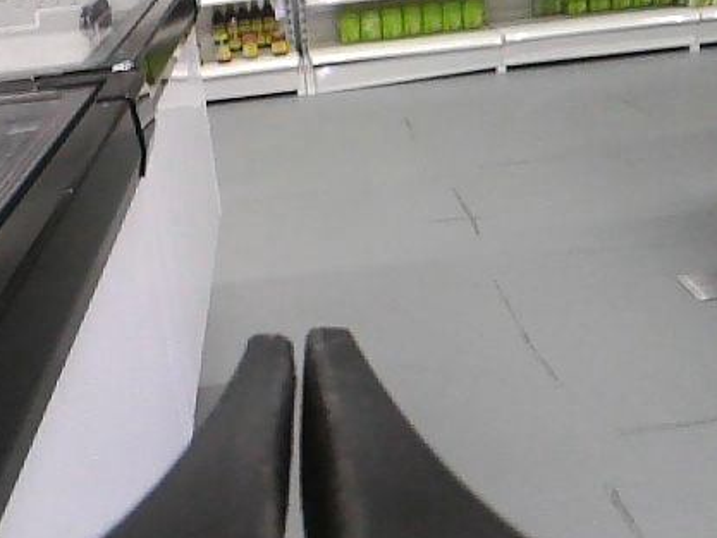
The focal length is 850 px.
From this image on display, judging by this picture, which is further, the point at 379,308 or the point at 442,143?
the point at 442,143

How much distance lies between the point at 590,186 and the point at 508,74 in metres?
1.388

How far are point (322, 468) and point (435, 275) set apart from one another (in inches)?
84.60

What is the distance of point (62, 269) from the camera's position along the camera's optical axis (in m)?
0.529

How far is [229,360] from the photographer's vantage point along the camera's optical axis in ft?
6.415

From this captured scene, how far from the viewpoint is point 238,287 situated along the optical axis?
2.255 metres

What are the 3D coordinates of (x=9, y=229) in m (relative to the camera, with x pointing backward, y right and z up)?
(-0.521, -0.219, 0.024)

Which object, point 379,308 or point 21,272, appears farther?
point 379,308

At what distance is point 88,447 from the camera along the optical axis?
0.615 metres

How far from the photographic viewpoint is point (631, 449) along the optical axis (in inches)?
63.43

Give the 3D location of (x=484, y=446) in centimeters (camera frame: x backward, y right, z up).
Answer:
(-163.9, 22.9, -32.3)

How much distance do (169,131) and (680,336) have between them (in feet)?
4.161

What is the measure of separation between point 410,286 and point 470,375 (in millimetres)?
414

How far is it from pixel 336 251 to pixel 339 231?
0.481 ft

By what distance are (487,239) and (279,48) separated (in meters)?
1.941

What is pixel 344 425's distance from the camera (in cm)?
9.2

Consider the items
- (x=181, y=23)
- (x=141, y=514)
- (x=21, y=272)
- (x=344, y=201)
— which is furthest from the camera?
(x=344, y=201)

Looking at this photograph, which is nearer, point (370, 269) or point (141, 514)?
point (141, 514)

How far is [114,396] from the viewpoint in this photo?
701 millimetres

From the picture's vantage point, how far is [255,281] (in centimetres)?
229.0

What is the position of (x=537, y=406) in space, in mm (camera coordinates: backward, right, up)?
(-1737, 347, -265)

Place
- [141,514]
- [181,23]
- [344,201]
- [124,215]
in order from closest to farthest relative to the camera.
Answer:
[141,514] → [124,215] → [181,23] → [344,201]

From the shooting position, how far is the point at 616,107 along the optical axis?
3368mm
